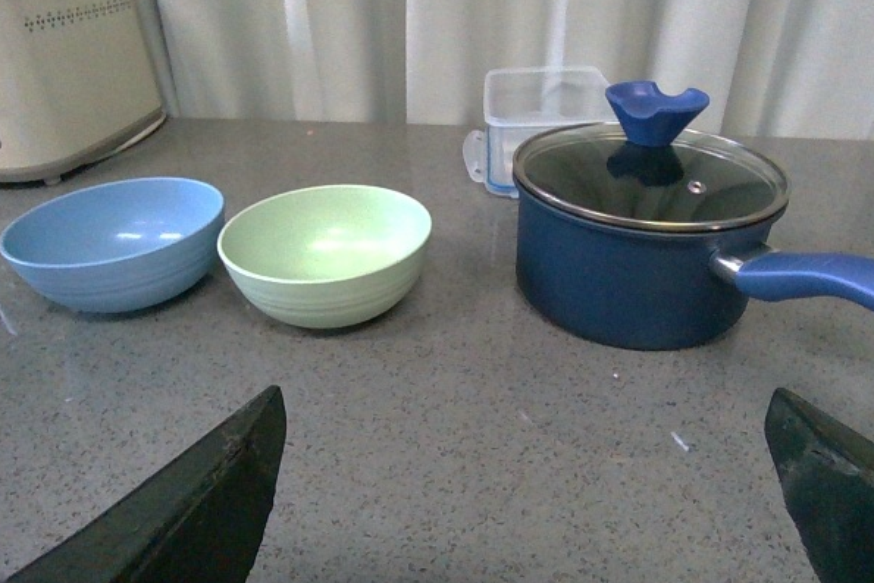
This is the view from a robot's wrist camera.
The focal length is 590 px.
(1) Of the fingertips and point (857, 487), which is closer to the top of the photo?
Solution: The fingertips are closer to the top edge than point (857, 487).
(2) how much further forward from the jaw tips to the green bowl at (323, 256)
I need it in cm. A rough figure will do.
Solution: 30 cm more.
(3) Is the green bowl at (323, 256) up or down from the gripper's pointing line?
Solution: It's down.
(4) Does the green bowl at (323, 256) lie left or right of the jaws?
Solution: Left, as far as I can tell.
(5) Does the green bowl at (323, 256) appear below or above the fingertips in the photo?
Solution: In the photo, the green bowl at (323, 256) is above the fingertips.
